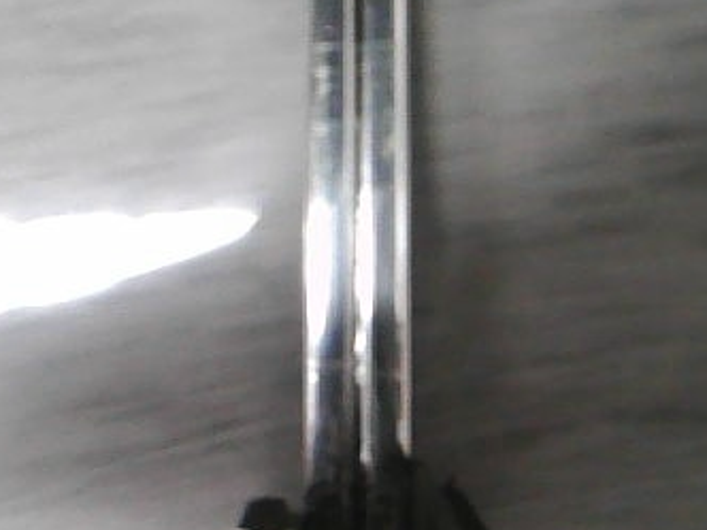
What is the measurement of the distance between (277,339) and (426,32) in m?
0.039

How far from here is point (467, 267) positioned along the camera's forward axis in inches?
4.87

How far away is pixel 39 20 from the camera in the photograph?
0.118 meters

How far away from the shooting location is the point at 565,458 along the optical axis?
0.130 meters

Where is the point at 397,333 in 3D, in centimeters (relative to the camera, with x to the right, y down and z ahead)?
(0.5, 0.7, 11.1)

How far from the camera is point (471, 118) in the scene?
119mm

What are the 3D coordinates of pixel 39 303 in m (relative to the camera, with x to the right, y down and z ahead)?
(-0.038, 0.005, 0.125)

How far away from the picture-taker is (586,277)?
0.124m

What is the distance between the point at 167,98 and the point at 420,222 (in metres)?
0.032

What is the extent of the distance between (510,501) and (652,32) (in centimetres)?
5.8

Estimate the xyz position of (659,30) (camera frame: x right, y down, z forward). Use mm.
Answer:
(33, -26, 117)

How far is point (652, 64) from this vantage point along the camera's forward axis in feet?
0.386

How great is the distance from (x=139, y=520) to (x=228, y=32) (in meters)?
0.061

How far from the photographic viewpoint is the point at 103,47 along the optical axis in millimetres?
118

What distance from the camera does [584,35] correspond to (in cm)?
11.7

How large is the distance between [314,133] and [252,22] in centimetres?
1.5

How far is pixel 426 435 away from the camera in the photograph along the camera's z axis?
0.422 feet

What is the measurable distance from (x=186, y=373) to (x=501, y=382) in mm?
38
